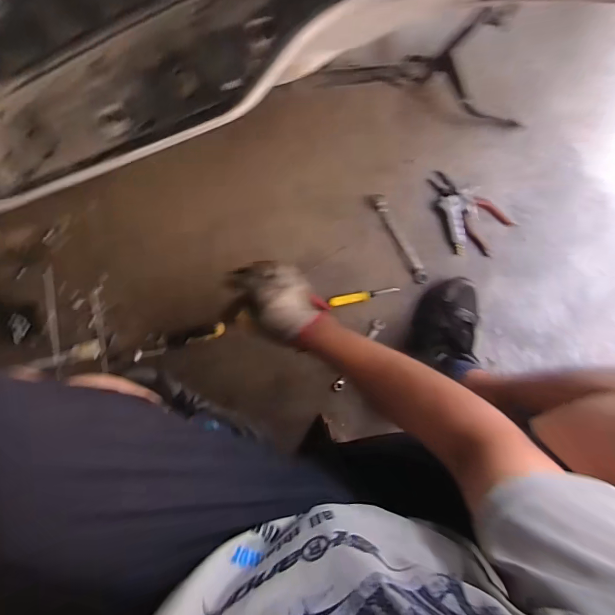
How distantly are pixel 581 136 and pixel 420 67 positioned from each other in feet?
1.287

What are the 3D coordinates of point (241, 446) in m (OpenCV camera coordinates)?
(-0.070, 0.148, 0.409)

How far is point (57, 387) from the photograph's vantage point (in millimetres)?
320

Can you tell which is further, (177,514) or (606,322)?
(606,322)

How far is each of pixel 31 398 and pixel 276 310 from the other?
0.885 feet

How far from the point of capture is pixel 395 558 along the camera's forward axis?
1.006 ft

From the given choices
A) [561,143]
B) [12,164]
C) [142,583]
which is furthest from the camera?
[561,143]

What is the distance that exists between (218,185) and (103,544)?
1.829ft

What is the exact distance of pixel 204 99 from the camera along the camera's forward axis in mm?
390

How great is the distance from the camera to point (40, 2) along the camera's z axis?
0.321 meters

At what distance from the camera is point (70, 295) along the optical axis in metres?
0.675

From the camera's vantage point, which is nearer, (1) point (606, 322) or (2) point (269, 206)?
(2) point (269, 206)

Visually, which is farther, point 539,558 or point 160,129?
point 160,129

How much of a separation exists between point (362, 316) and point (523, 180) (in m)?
0.463

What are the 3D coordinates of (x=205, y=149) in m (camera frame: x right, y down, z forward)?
(-0.177, -0.276, 0.671)

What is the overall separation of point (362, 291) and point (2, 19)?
0.595 meters

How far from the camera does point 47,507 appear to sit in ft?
0.986

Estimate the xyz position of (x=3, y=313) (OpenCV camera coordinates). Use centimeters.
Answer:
(-51.6, 1.0, 65.2)

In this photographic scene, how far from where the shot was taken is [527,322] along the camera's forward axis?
0.818 meters

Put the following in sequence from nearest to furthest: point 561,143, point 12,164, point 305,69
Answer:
point 12,164 < point 305,69 < point 561,143

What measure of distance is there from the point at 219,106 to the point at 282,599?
43.7cm

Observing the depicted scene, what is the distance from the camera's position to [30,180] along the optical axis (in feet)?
1.285

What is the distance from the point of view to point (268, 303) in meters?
0.495
